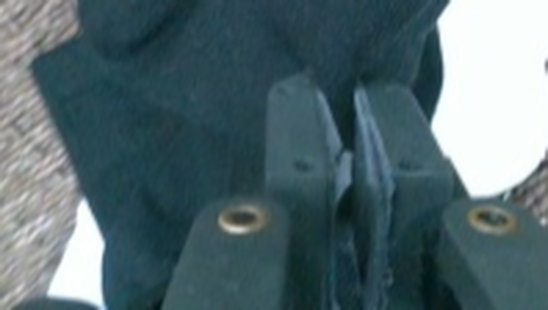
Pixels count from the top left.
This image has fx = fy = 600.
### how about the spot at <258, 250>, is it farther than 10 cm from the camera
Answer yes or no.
no

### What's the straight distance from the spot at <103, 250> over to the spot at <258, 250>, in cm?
16.6 cm

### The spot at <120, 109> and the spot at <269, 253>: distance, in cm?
15.5 cm

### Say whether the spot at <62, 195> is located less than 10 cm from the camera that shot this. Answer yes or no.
no

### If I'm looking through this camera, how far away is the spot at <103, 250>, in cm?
22.2 cm

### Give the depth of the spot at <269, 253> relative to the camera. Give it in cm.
6.9 cm

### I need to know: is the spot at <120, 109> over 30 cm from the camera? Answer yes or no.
no

